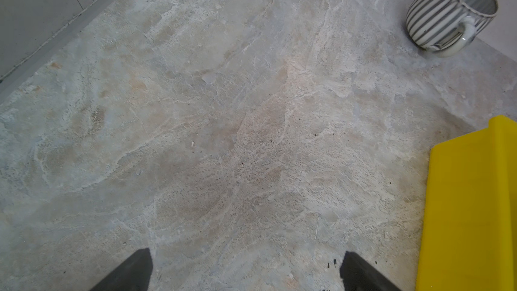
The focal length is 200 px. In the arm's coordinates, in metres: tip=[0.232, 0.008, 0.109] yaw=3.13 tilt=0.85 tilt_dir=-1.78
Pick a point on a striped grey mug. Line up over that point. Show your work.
Striped grey mug: at (454, 9)
Spot straight below the gripper: (223, 238)
Error right in the image ~ 0.299 m
Error up in the image ~ 0.266 m
Image right, in the arm's axes = (cos(yaw), sin(yaw)) = (cos(3.13), sin(3.13)) = (-1.000, 0.012)
Image up, in the arm's axes = (-sin(yaw), cos(yaw)) = (-0.012, -1.000)
Move = error right * image right + error up * image up = 0.299 * (-1.000, 0.012) + 0.266 * (-0.012, -1.000) = (-0.302, -0.262) m
Target = tip + move = (0.232, 0.008) + (-0.302, -0.262) = (-0.070, -0.254) m
Length of the move = sqrt((-0.302)**2 + (-0.262)**2) = 0.400 m
Lined up before moving (within 0.02 m)? 0.400 >= 0.02, so no
